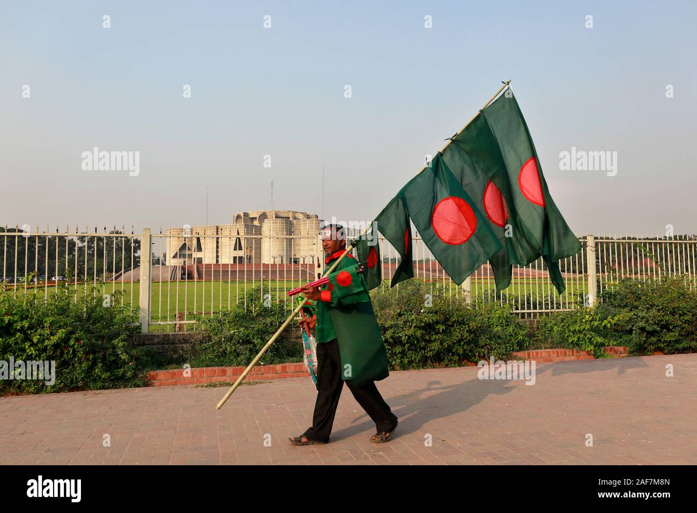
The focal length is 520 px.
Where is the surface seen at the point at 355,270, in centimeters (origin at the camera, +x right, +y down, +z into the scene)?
(6, 12, 462)

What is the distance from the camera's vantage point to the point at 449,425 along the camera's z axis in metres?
5.39

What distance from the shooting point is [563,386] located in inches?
286

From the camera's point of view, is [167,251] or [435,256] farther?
[167,251]

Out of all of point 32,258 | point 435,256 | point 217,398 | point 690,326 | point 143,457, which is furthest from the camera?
point 690,326

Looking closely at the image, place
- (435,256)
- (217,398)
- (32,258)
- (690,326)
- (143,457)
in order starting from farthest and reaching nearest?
1. (690,326)
2. (32,258)
3. (217,398)
4. (435,256)
5. (143,457)

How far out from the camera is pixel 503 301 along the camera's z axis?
10.1 m

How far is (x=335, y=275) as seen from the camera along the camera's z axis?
454cm

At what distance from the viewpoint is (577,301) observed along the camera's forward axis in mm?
10289

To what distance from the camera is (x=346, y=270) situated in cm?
456

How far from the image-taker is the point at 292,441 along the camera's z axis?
15.5 feet

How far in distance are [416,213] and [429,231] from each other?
23 centimetres

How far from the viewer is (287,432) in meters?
5.15

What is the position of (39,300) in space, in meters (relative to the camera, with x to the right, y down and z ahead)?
(-4.40, 0.62, 7.38)

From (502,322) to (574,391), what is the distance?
2606mm

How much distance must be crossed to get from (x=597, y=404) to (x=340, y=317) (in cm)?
362

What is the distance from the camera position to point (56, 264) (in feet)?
24.6

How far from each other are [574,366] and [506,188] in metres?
4.54

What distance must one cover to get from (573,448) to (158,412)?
4.38 meters

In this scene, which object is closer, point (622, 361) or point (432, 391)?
point (432, 391)

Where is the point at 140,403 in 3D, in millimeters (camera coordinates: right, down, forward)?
(-2562, 1804, 6379)

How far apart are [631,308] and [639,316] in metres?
0.26
